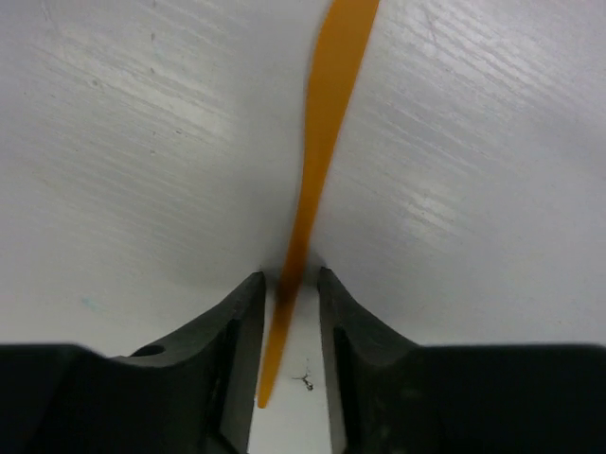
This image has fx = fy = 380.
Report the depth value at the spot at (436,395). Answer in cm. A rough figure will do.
3 centimeters.
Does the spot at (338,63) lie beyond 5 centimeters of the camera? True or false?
True.
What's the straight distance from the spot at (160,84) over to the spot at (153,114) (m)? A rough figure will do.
0.01 meters.
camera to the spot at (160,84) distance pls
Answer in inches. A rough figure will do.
4 inches.
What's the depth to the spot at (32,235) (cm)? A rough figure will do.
14 centimeters.
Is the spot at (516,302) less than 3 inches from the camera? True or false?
False.
